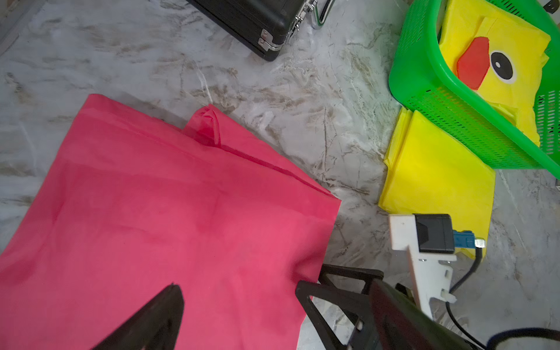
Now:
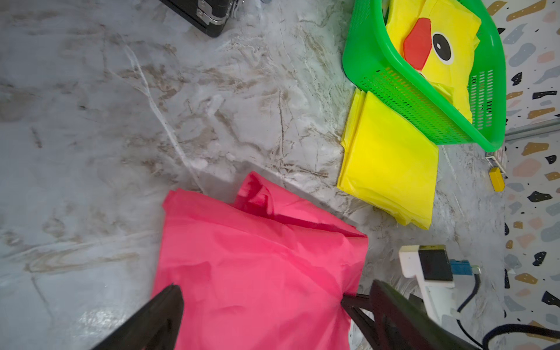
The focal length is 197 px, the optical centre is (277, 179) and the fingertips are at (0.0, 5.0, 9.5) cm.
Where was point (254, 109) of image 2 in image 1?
[300, 125]
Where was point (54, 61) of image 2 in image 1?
[145, 83]
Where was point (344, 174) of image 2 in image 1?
[387, 192]
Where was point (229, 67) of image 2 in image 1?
[280, 87]
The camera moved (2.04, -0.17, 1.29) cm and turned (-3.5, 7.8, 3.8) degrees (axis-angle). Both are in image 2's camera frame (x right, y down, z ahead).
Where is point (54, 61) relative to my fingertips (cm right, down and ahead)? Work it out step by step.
Match in image 1: (145, 83)
Lens distortion: small
Corrected for the turn = (145, 83) rotated by (3.5, -7.8, -3.8) degrees = (89, 67)
Shift in x = 89 - 54 = 35 px
Pixels from centre = 89 - 277 = -188 px
Depth = (focal length * move right - pixels from centre * move ahead) / shift = (197 * 2.04 - (-188) * 1.29) / 35 = (401.88 - (-242.52)) / 35 = 644.4 / 35 = 18.4 cm
Right of the camera ~ -20.8 cm
Down from the camera ~ -10.4 cm
Offset = (right, down, depth) - fingertips = (-20.8, -10.4, 18.4) - (0.0, 5.0, 9.5) = (-20.8, -15.4, 8.9) cm
Would the fingertips close on that exact spot? no
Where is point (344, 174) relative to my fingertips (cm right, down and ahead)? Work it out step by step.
Match in image 1: (387, 192)
Lens distortion: small
Corrected for the turn = (387, 192) rotated by (3.5, -7.8, -3.8) degrees = (354, 174)
Shift in x = 354 - 344 = 10 px
Pixels from centre = 354 - 277 = 77 px
Depth = (focal length * move right - pixels from centre * move ahead) / shift = (197 * 2.04 - 77 * 1.29) / 10 = (401.88 - 99.33) / 10 = 302.55 / 10 = 30.3 cm
Right of the camera = (x - centre x) * depth / focal length = (344 - 277) * 30.3 / 197 = 10.3 cm
Down from the camera = (y - centre y) * depth / focal length = (174 - 179) * 30.3 / 197 = -0.8 cm
Offset = (right, down, depth) - fingertips = (10.3, -0.8, 30.3) - (0.0, 5.0, 9.5) = (10.3, -5.8, 20.8) cm
Would the fingertips close on that exact spot? no
